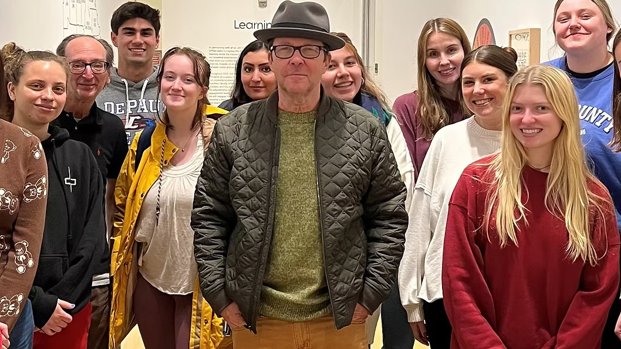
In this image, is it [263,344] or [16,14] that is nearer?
[263,344]

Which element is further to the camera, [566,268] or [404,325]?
[404,325]

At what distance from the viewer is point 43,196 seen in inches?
90.5

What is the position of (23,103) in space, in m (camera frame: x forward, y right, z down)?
(2.54, -0.97, -0.24)

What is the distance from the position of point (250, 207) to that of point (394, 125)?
0.90 meters

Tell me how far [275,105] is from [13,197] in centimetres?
83

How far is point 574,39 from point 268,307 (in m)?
1.49

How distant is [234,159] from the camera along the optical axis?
7.67 ft

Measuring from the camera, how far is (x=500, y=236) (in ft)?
7.33

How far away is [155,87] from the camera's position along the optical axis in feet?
12.6

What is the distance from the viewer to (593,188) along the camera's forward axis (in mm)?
2304

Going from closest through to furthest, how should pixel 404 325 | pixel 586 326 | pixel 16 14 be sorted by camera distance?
pixel 586 326 → pixel 404 325 → pixel 16 14

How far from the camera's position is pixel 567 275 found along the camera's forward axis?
2.21 metres

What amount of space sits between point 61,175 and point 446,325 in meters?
1.42

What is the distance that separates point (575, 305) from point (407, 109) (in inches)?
53.1

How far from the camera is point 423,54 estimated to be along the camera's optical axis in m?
3.23

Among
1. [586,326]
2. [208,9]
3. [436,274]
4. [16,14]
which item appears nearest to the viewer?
[586,326]

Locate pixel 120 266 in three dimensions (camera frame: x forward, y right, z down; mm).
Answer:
(2794, -701, 340)

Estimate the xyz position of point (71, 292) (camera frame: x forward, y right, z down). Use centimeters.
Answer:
(256, -81, 40)

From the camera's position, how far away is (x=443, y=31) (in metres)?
3.17

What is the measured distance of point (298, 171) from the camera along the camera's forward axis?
2324 millimetres

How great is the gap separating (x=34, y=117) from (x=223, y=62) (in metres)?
6.22

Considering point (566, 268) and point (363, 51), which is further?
point (363, 51)
